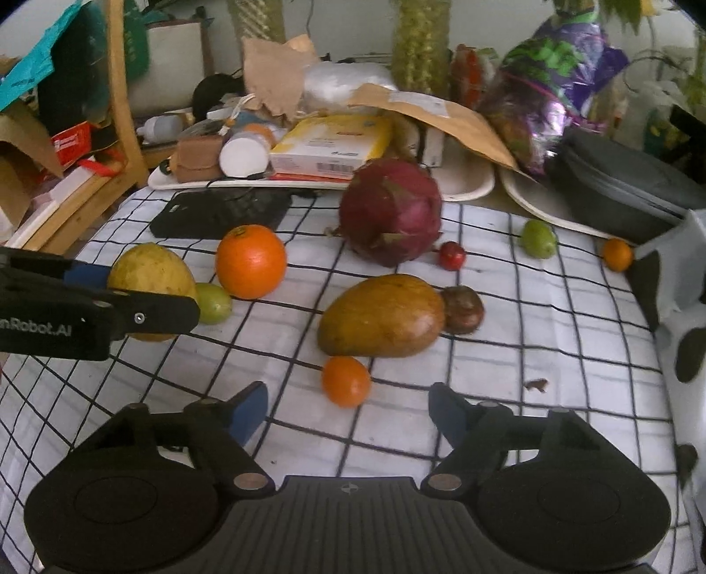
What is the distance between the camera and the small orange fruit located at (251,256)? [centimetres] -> About 20cm.
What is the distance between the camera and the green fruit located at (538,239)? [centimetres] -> About 23cm.
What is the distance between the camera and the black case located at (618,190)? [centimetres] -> About 19cm.
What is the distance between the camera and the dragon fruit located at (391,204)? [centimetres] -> About 20cm.
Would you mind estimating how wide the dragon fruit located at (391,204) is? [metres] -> Approximately 0.07m.
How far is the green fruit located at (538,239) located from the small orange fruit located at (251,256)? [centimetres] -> Looks like 22cm.
